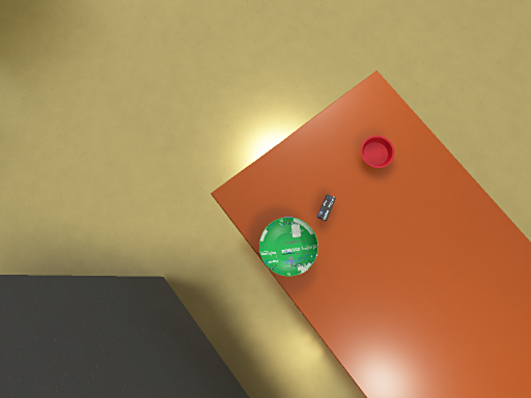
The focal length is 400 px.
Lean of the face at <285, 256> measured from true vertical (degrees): 88
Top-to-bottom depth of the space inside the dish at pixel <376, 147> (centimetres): 1.7
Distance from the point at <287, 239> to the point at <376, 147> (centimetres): 30.5
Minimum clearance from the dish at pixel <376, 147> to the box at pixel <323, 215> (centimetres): 10.8
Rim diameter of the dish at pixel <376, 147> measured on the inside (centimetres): 7.0
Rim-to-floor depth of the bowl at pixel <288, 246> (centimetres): 3.2
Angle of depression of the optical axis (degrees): 79
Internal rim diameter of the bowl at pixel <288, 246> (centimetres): 12.6
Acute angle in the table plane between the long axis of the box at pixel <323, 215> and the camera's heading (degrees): 23
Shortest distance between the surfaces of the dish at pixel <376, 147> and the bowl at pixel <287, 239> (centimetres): 20.0
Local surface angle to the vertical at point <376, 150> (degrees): 90
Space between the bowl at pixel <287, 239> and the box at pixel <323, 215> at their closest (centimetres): 3.2
